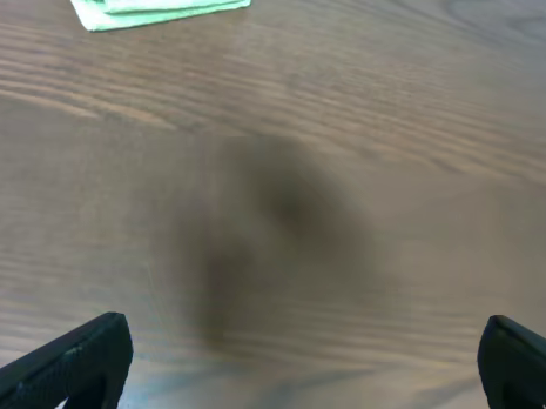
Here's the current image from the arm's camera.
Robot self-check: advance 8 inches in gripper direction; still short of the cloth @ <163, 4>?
yes
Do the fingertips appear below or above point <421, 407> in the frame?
above
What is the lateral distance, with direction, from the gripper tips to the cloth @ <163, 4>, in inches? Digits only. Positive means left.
4.9
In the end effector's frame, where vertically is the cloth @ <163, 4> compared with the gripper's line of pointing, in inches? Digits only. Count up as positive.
3.1
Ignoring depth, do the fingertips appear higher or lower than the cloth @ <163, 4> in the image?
lower
